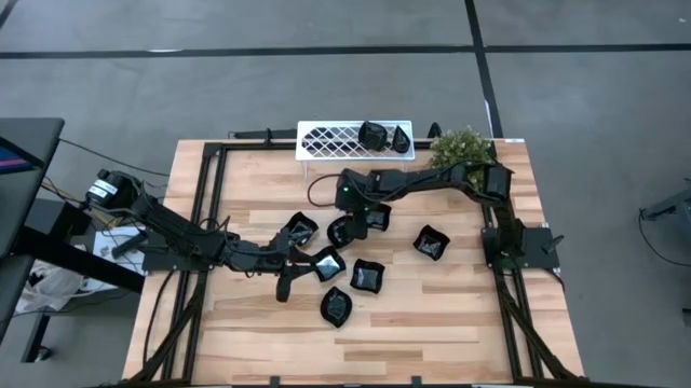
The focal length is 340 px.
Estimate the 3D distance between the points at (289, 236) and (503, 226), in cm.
54.9
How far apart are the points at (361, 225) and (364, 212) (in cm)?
4.0
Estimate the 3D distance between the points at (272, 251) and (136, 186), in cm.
33.0
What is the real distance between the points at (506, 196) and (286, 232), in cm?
53.9
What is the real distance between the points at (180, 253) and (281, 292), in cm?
30.2
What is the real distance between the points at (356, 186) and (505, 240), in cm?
41.7
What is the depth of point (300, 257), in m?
0.91
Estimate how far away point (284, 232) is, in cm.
91.4
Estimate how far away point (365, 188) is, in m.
0.88
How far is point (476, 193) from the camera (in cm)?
72.0
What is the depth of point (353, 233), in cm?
95.0
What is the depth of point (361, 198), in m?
0.94
